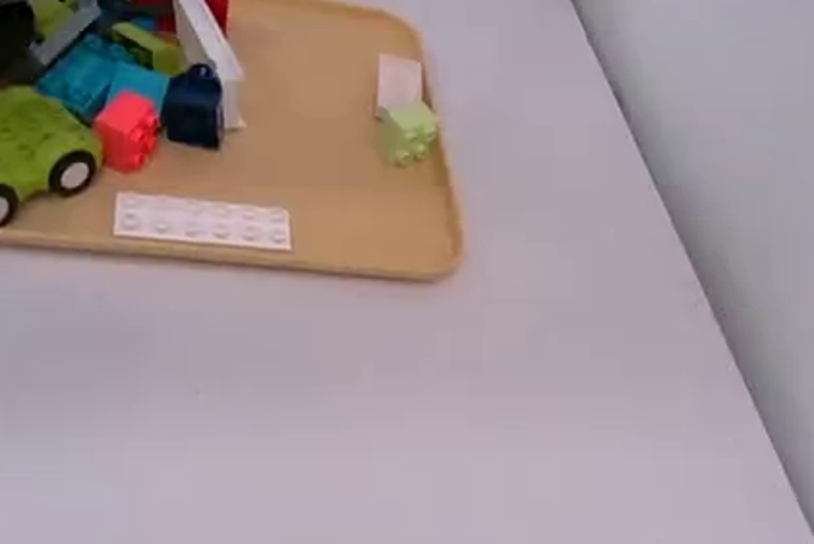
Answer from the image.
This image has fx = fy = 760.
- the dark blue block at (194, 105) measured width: 4 cm.
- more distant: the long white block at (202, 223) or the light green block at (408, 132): The light green block.
